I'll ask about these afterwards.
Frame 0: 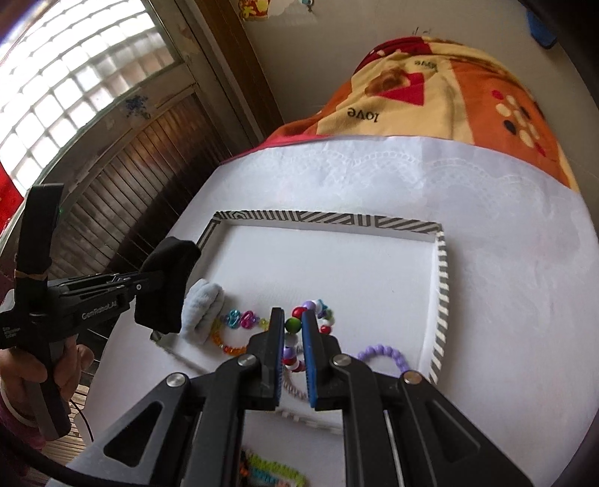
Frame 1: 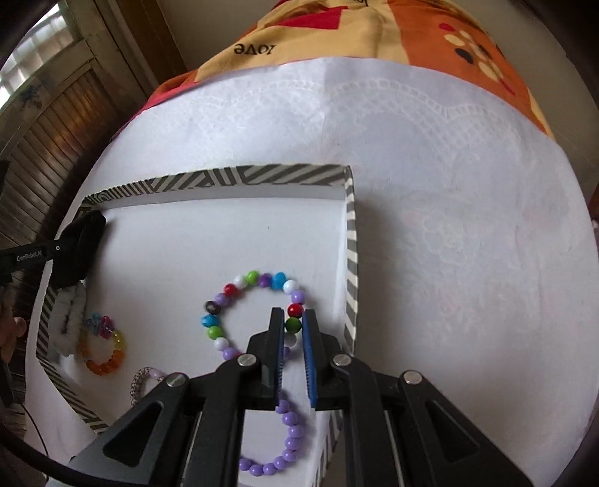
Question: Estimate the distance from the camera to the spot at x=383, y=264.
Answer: 148 millimetres.

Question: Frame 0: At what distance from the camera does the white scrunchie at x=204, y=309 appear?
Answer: 266 millimetres.

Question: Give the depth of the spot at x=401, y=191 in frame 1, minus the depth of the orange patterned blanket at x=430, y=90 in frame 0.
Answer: -103 millimetres.

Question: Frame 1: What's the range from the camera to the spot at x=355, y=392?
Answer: 57 millimetres.

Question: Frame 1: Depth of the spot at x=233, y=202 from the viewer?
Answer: 188 millimetres.

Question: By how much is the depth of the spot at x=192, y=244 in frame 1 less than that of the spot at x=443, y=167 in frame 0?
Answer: 62 millimetres.

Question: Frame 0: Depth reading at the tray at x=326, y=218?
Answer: 287 millimetres.

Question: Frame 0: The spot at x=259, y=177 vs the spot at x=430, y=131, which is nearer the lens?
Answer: The spot at x=430, y=131.

